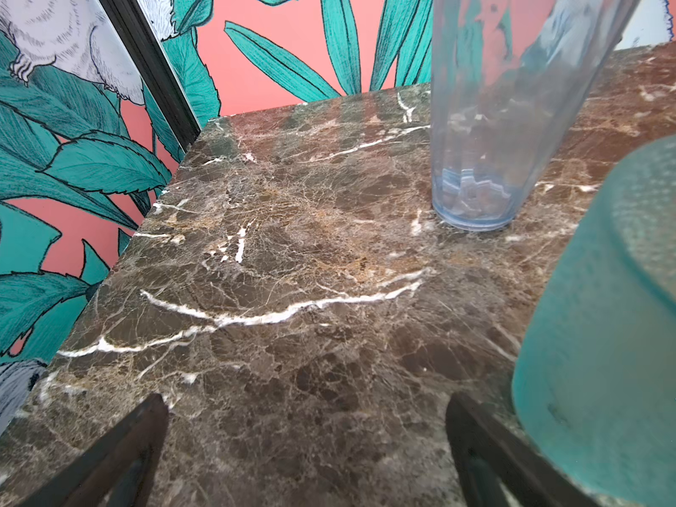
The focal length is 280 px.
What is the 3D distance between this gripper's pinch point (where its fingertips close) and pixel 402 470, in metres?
0.080

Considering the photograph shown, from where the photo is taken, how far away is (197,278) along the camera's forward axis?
23.0cm

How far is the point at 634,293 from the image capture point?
2.76 inches

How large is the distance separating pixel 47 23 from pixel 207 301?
31.2 cm

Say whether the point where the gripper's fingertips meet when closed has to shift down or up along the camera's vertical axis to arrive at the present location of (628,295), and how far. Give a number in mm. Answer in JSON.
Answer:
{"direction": "up", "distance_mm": 40}

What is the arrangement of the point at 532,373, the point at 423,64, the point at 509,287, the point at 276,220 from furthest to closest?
the point at 423,64, the point at 276,220, the point at 509,287, the point at 532,373

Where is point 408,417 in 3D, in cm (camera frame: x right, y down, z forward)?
(3.5, 7.9, 15.6)

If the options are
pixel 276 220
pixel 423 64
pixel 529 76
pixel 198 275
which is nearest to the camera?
pixel 529 76

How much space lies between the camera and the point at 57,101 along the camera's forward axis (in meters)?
0.252

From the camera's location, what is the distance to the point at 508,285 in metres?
0.195

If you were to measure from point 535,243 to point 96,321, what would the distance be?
339 millimetres

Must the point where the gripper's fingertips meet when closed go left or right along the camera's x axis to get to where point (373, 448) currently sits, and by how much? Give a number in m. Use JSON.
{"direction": "right", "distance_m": 0.029}

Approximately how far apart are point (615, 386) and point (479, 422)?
1.36 inches

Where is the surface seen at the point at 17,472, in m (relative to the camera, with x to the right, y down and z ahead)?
(-0.197, 0.126, 0.156)

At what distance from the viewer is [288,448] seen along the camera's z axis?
152mm

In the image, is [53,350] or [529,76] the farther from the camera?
[53,350]

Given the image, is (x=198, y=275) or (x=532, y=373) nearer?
(x=532, y=373)

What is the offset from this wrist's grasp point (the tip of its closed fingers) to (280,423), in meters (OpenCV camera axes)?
(-0.020, 0.041, 0.064)

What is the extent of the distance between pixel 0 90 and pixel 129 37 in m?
0.181

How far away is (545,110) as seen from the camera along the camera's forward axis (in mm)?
160

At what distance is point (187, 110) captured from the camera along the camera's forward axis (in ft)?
1.349

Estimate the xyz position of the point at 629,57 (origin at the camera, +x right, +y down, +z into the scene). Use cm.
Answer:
(30.4, -19.3, 33.4)

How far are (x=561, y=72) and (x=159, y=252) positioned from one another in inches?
12.10

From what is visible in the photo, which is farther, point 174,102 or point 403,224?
point 174,102

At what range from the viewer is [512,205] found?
20.9 centimetres

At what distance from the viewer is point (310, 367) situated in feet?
0.578

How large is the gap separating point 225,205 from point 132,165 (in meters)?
0.177
